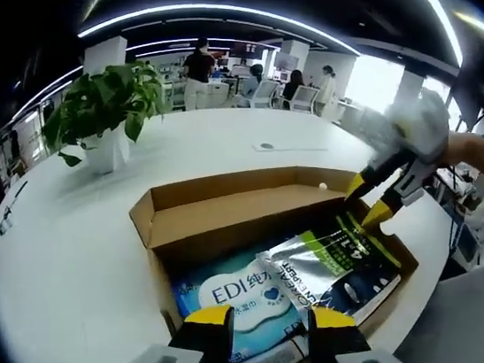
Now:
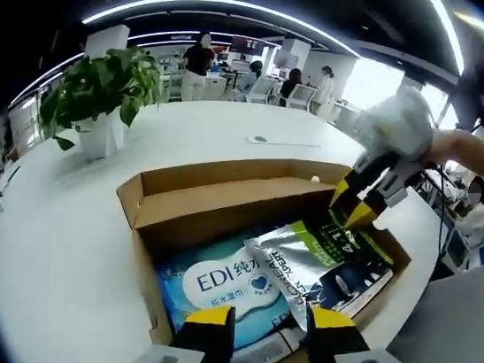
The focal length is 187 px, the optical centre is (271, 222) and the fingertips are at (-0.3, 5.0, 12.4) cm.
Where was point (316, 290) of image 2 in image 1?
[325, 299]
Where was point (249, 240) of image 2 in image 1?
[260, 253]
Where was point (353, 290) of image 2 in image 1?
[362, 297]
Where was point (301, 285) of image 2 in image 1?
[311, 295]
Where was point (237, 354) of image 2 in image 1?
[251, 361]
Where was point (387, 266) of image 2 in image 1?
[395, 271]
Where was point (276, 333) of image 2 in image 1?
[289, 340]
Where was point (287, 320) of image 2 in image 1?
[298, 328]
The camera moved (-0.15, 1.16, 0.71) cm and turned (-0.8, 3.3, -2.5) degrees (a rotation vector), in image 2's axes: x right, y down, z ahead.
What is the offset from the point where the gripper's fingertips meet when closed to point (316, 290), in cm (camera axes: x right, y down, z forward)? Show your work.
Same point in image 1: (325, 299)
Lens distortion: small
Corrected for the turn = (325, 299) rotated by (0.8, -3.3, 2.5) degrees = (310, 297)
Shift in y = 297 - 290 = 7 px, too small to triangulate
Estimated depth: about 17.0 cm
Right of the camera: about 4.3 cm
Down from the camera: about 6.6 cm
From the fingertips = (right, down, depth) - fingertips = (4.3, 6.6, 17.0) - (-0.3, 5.0, 12.4) = (4.6, 1.6, 4.6) cm
Would the fingertips close on that exact spot? no
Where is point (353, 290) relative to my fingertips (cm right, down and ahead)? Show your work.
Same point in image 1: (362, 297)
Lens distortion: too large to triangulate
Estimated depth: about 17.4 cm
Right of the camera: about 8.6 cm
Down from the camera: about 7.2 cm
From the fingertips = (right, down, depth) - fingertips = (8.6, 7.2, 17.4) - (-0.3, 5.0, 12.4) = (8.9, 2.2, 5.0) cm
Would the fingertips close on that exact spot? no
